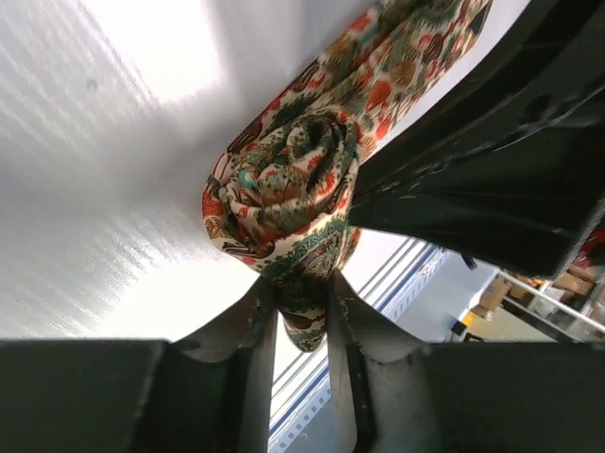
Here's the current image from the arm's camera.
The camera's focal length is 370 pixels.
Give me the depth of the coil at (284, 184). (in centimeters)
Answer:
11.8
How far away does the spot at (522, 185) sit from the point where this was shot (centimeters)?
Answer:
12.5
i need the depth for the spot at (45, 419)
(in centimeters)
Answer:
3.1
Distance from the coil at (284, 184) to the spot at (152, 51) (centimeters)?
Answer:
5.6
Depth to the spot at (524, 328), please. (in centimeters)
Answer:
330.0
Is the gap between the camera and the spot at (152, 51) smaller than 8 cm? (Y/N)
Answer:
N
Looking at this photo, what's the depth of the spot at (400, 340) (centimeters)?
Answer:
7.7
